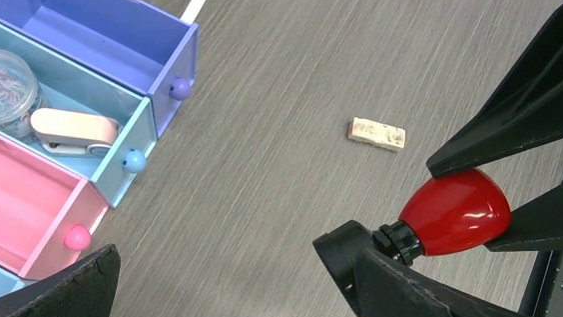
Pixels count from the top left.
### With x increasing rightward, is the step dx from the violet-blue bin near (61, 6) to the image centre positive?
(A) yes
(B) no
A

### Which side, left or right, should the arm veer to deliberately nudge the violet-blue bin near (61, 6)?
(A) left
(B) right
A

